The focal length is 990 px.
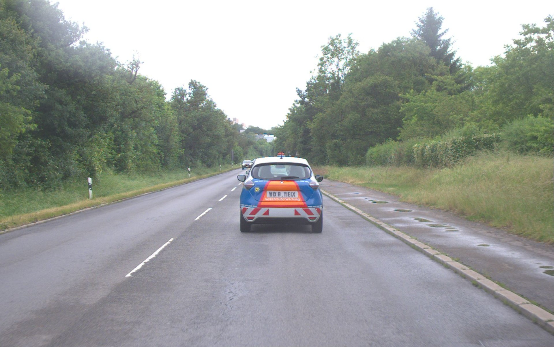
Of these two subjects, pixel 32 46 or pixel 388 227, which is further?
pixel 32 46

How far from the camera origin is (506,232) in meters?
18.6

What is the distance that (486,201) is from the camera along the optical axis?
22.1m

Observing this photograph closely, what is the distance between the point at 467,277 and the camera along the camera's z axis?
12730 mm

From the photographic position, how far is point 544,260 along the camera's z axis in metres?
14.1

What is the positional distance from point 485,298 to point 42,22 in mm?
36763

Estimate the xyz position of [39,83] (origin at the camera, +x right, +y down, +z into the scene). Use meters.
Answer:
(-9.37, -3.42, 39.25)

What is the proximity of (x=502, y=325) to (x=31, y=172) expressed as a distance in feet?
114

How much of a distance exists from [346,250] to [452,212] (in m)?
8.87

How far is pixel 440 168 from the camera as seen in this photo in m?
51.2

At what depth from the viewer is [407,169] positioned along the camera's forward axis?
57.9 m

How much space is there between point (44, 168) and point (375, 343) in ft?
121

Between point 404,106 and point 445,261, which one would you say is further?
point 404,106

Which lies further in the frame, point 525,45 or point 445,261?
point 525,45

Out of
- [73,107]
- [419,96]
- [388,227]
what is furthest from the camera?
[419,96]

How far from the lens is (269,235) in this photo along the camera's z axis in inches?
766

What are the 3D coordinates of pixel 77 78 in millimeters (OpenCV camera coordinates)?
(-8859, -4072, 44325)

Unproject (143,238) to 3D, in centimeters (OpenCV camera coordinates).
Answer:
(-259, 134, 1944)

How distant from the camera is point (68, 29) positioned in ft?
148

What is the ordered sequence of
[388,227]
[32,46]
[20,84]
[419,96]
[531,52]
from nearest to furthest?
[388,227] < [20,84] < [32,46] < [531,52] < [419,96]

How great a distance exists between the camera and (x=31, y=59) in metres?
37.4

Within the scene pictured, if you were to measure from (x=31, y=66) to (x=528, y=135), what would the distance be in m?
20.7

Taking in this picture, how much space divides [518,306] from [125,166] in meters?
57.1
